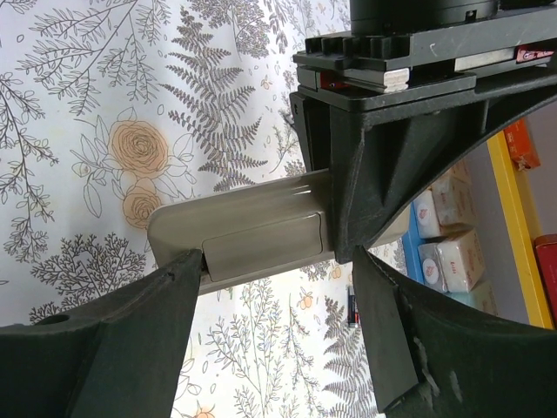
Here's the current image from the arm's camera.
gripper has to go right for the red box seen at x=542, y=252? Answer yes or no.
yes

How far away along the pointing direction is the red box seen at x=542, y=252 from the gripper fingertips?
around 156 millimeters

